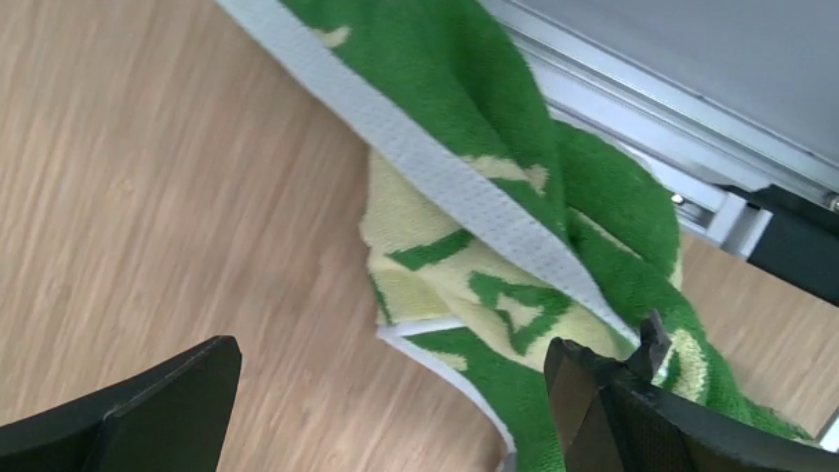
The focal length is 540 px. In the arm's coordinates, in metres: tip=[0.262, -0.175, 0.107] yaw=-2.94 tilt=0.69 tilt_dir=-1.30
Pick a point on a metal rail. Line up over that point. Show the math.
Metal rail: pixel (674, 84)
Where the gripper would land: (404, 300)
Offset right in the image ~ 0.127 m
Offset up in the image ~ 0.096 m
Image right, in the arm's axes = (cos(yaw), sin(yaw)) = (cos(-2.94), sin(-2.94)) = (-0.980, -0.200)
Image up, in the arm's axes = (-sin(yaw), cos(yaw)) = (0.200, -0.980)
Move = offset right * image right + offset up * image up = 0.127 * (-0.980, -0.200) + 0.096 * (0.200, -0.980) = (-0.105, -0.119) m
Goal = tip + move = (0.262, -0.175) + (-0.105, -0.119) = (0.157, -0.294) m
Length of the move = sqrt((-0.105)**2 + (-0.119)**2) = 0.159 m
Lined up before moving (within 0.02 m)? 0.159 >= 0.02, so no
